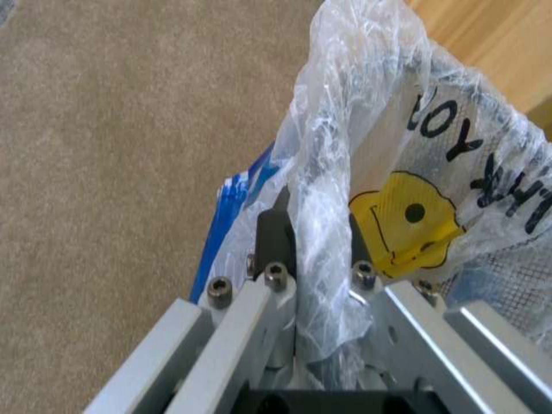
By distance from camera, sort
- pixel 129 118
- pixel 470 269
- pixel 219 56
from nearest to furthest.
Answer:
pixel 470 269, pixel 129 118, pixel 219 56

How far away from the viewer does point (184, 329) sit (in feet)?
0.250

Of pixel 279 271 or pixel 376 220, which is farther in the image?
pixel 376 220

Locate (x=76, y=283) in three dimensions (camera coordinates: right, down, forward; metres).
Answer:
(-0.266, 0.075, 0.374)

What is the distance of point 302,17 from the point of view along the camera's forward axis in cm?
74.9

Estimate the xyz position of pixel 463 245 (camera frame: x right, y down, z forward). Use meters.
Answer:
(0.153, 0.022, 0.222)

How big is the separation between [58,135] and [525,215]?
55.8 centimetres

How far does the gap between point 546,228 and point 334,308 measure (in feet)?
0.606

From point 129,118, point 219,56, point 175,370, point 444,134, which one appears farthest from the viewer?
point 219,56

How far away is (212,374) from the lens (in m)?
0.063

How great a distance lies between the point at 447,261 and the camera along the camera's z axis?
23.3cm

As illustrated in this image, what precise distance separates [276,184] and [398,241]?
14.4 centimetres

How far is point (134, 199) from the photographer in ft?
1.432

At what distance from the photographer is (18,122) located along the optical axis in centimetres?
40.6

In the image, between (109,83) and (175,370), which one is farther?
(109,83)

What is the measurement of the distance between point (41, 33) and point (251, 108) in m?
0.365

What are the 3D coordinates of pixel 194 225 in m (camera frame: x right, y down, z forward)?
(-0.131, 0.020, 0.460)

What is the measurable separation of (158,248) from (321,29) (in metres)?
0.367

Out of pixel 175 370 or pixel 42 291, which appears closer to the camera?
pixel 175 370

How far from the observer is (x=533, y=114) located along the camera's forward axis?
0.228 metres

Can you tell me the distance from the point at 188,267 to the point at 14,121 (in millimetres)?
299

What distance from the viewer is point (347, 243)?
103 mm

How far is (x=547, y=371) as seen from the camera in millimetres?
63
